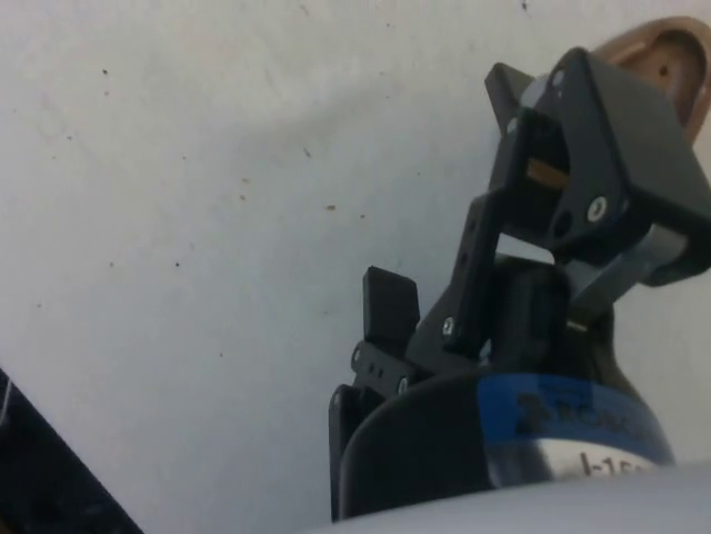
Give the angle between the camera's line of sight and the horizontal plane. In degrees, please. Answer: 59
